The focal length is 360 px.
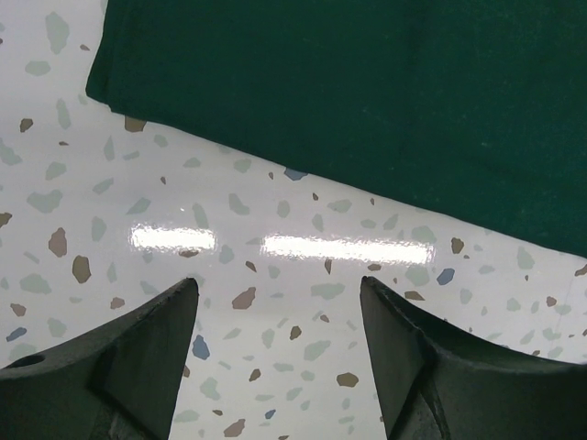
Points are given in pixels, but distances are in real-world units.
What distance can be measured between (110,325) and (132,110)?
0.173m

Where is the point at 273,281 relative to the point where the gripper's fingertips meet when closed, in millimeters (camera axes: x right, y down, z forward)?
(-11, 19, 117)

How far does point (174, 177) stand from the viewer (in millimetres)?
239

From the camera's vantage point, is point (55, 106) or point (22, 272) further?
point (22, 272)

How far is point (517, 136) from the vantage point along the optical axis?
0.822 feet

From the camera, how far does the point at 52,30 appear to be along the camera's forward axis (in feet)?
0.689

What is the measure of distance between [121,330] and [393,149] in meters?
0.204

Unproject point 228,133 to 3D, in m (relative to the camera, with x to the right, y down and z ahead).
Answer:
(-0.046, -0.059, 0.234)

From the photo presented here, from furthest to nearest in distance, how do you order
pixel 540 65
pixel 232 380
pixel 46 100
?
pixel 232 380
pixel 540 65
pixel 46 100

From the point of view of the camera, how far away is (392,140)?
0.242 m

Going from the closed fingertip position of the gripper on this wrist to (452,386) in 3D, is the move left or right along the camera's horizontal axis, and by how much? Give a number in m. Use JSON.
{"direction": "right", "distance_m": 0.036}

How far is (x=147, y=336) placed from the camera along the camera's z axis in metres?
0.096

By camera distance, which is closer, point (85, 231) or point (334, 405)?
point (85, 231)

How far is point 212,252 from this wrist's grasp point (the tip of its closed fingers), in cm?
11.9

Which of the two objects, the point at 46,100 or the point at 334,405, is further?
the point at 334,405

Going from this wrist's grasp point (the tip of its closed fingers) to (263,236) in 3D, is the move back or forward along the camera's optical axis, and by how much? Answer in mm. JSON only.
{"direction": "forward", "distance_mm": 108}

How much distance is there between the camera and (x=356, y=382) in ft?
0.973

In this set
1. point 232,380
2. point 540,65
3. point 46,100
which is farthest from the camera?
point 232,380

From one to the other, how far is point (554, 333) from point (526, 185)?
0.142 meters

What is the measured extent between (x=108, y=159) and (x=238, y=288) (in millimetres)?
124

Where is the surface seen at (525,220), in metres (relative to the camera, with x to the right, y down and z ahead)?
(0.172, -0.002, 0.270)

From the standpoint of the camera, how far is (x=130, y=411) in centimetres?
8.6

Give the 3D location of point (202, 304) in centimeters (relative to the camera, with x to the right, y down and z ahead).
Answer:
(-7.2, 6.0, 26.4)

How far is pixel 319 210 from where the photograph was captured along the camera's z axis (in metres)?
0.255

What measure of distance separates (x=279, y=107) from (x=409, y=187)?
0.106 meters

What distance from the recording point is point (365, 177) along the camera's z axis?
24.9 cm

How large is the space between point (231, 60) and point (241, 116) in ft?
0.113
